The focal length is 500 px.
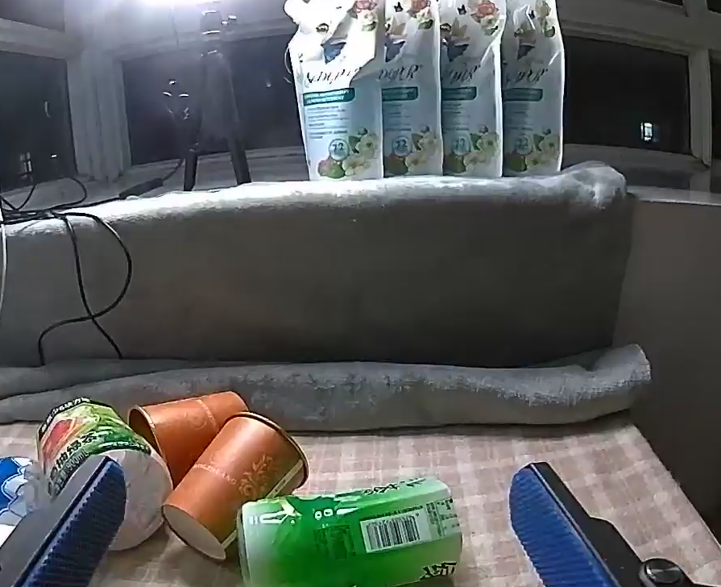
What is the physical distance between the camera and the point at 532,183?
404mm

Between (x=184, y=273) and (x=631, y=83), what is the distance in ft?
3.93

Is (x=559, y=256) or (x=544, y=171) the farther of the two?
(x=544, y=171)

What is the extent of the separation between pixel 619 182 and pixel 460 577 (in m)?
0.34

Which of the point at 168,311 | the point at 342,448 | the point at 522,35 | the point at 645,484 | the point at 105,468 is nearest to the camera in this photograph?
the point at 105,468

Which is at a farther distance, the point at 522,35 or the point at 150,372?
the point at 522,35

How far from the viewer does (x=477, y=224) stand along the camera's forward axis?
402mm

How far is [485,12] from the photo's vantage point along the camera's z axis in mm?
457

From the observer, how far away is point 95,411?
30.6 centimetres

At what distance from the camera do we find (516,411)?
379mm

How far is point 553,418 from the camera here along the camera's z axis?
14.86 inches

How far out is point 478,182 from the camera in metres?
0.41

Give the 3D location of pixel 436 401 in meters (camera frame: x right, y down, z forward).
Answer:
(0.062, 0.086, 0.391)

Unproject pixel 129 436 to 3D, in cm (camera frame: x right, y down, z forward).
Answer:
(-14.2, 8.8, 27.5)

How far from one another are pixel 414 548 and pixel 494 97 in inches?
16.81

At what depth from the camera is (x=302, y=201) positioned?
40.0 cm

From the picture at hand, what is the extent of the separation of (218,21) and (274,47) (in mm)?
673

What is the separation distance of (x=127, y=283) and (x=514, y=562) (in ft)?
1.23

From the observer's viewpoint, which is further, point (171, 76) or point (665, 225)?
point (171, 76)

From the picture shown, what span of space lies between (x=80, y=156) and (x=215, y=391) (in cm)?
93.0

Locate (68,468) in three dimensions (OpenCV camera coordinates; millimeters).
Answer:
(-170, 101, 241)

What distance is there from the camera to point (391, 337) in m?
0.43

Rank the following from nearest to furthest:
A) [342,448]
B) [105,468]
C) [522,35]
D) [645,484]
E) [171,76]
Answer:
[105,468]
[645,484]
[342,448]
[522,35]
[171,76]
